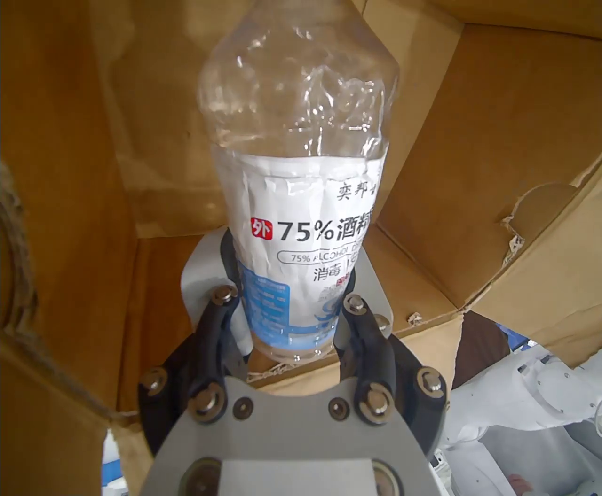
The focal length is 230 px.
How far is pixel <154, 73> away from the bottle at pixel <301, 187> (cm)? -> About 15.7 cm apart.
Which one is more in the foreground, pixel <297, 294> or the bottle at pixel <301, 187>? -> The bottle at pixel <301, 187>, I think.
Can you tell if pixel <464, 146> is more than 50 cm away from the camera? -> no
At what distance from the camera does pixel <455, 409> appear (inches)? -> Approximately 17.4 in.
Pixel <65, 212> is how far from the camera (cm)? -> I'd estimate 9.2 cm.
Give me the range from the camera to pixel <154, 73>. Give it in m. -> 0.141 m.
